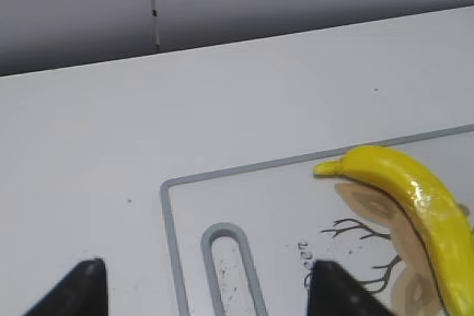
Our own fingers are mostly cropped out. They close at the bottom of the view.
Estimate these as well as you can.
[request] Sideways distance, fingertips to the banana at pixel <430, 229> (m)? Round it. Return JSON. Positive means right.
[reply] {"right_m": 0.18}
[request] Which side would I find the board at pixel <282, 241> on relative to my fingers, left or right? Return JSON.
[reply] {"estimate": "right"}
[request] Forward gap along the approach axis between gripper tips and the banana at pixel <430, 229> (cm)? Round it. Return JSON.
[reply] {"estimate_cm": 28}
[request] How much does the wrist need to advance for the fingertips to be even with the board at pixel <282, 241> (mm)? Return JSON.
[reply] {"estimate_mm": 306}
